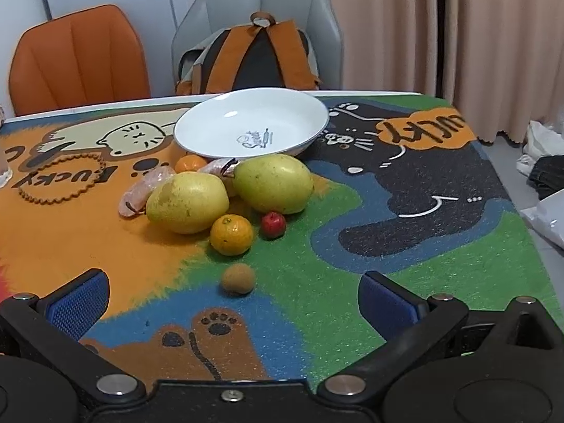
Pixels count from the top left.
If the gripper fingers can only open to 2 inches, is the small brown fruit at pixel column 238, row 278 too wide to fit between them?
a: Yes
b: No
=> b
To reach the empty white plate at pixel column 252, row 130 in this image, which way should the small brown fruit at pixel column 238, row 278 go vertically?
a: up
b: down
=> a
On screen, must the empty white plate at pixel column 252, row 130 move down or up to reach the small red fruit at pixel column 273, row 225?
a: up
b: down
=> b
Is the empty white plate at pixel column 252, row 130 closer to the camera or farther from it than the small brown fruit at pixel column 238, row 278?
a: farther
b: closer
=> a
